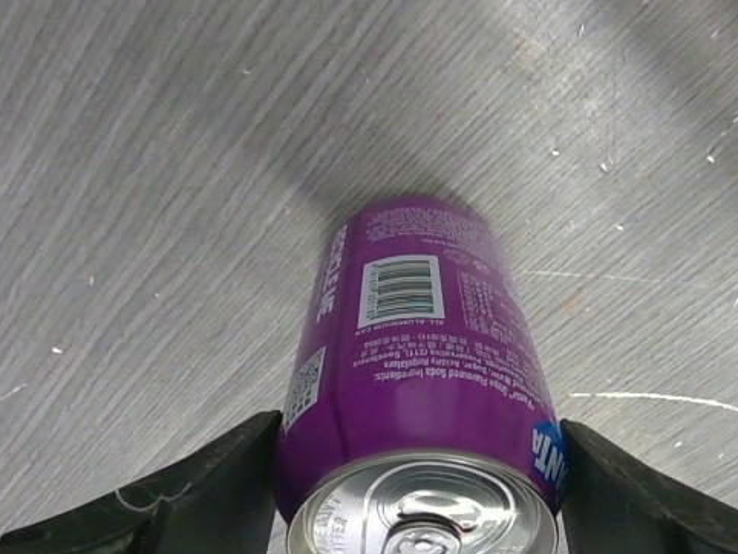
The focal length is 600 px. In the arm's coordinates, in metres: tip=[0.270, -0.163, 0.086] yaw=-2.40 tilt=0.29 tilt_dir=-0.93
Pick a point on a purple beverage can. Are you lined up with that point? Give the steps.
Purple beverage can: pixel (421, 461)
Where the gripper would land: (417, 425)
Offset right in the image ≈ 0.000 m
Offset up in the image ≈ 0.022 m, after correcting for the viewing angle (in raw pixels, the point is below the landing spot)
Image right, in the arm's axes = (cos(yaw), sin(yaw)) = (cos(-2.40), sin(-2.40)) = (-0.737, -0.675)
Image up, in the arm's axes = (-sin(yaw), cos(yaw)) = (0.675, -0.737)
Move = offset right × image right + offset up × image up = 0.000 × (-0.737, -0.675) + 0.022 × (0.675, -0.737) = (0.015, -0.016) m
Target = tip + move = (0.270, -0.163) + (0.015, -0.016) = (0.285, -0.179) m
Length of the move = √(0.015² + (-0.016)²) = 0.022 m
Lined up (within 0.02 m)? 0.022 ≥ 0.02, so no
